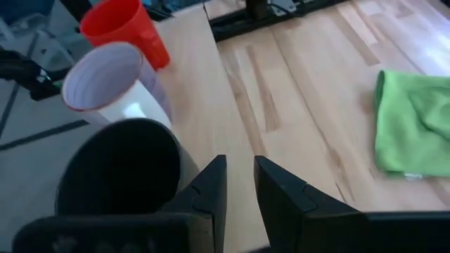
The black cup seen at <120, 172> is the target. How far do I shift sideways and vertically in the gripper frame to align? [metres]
In gripper coordinates, pointing the fingers straight at the black cup seen at <120, 172> calls for a shift of 0.083 metres to the left and 0.030 metres down.
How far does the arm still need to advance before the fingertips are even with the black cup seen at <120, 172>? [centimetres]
The black cup seen at <120, 172> is 4.1 centimetres ahead.
